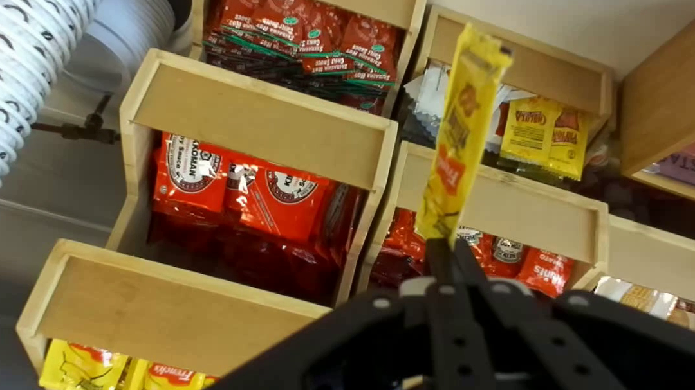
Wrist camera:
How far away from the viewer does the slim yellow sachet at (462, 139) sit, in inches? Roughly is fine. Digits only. 5
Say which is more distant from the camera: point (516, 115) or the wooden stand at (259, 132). point (516, 115)
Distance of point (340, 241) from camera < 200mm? no
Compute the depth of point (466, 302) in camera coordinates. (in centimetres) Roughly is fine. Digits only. 12
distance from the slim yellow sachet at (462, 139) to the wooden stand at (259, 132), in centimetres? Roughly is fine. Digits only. 18
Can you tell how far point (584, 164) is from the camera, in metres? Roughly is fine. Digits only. 0.39
